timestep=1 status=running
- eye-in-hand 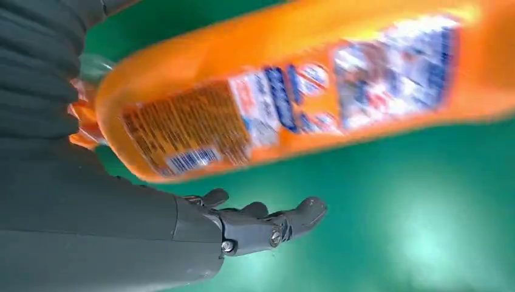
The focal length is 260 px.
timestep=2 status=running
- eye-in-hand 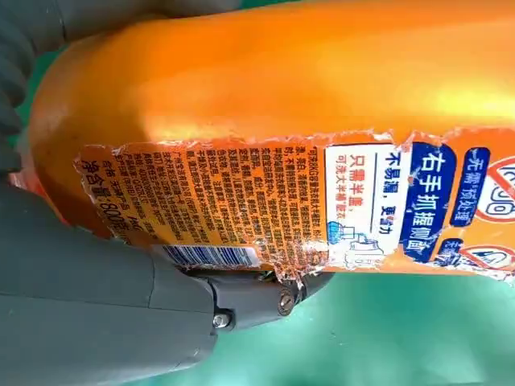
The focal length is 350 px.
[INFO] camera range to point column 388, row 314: 314 millimetres
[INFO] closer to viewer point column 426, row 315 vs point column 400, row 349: Point column 426, row 315
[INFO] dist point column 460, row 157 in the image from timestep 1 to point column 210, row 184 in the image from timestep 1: 235 millimetres
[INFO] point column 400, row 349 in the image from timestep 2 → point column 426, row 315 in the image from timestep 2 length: 83 millimetres
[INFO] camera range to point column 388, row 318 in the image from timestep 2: 321 millimetres
